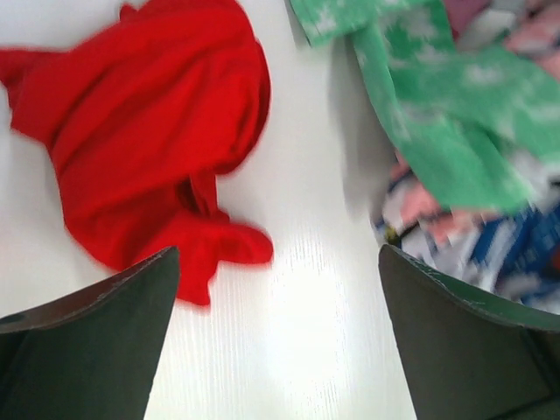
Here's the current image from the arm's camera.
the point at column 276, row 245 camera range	0.394 metres
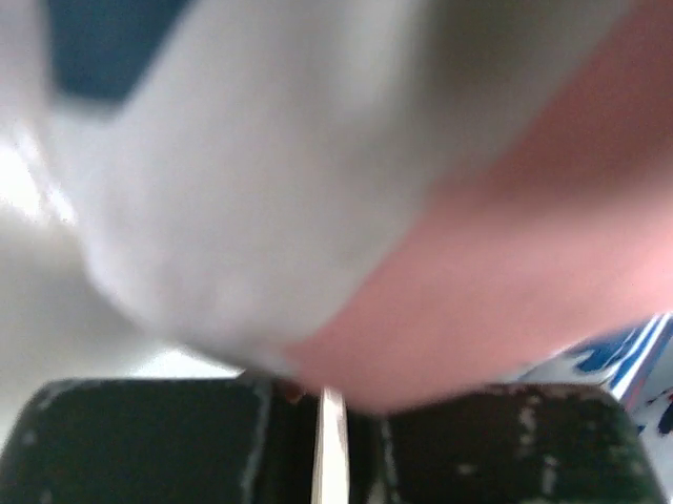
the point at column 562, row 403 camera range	0.033 metres
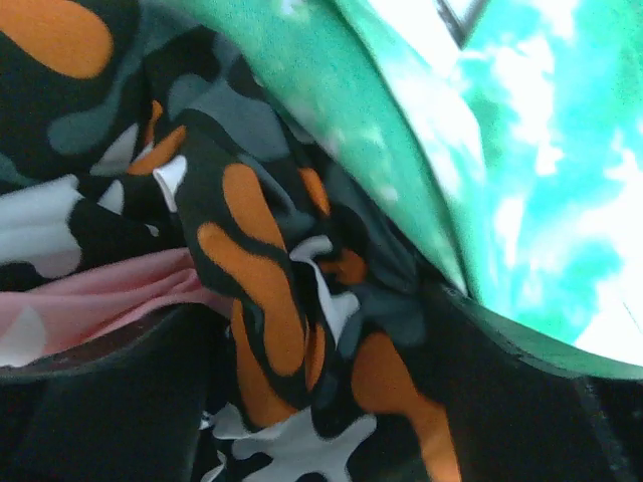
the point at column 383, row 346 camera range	0.123 metres
